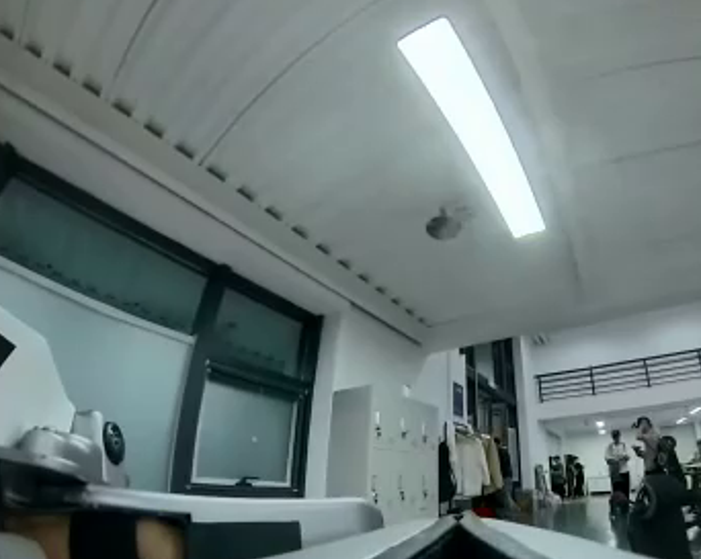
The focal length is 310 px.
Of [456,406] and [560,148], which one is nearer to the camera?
[560,148]

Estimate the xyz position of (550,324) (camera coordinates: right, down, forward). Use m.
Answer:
(1.796, 0.343, 2.416)

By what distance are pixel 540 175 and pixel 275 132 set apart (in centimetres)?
147.4

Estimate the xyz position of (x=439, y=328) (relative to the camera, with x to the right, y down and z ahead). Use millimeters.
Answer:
(940, 512, 3235)

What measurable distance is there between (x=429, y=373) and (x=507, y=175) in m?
2.53

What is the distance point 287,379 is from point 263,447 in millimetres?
538

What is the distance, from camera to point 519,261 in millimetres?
2211

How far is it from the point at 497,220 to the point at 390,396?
1437mm

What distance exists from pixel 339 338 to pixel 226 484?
132.9 cm

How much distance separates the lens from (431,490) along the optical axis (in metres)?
2.00

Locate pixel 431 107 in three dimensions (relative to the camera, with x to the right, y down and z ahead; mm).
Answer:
(339, -859, 1481)

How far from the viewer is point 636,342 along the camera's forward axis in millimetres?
3558

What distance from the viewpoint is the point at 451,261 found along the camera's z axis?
2400mm

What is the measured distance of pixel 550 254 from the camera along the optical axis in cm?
206.9

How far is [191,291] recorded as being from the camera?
7.675 feet

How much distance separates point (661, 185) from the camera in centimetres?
130.5

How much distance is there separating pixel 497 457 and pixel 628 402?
9.042 ft

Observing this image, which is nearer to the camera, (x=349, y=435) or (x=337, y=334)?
(x=349, y=435)

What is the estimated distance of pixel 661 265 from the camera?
5.793 feet

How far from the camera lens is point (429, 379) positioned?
10.643 ft

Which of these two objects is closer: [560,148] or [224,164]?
[560,148]

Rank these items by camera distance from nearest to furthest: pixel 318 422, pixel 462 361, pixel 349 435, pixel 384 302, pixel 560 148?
pixel 560 148, pixel 349 435, pixel 318 422, pixel 384 302, pixel 462 361

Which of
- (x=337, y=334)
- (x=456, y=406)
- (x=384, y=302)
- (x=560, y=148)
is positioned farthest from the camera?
(x=456, y=406)
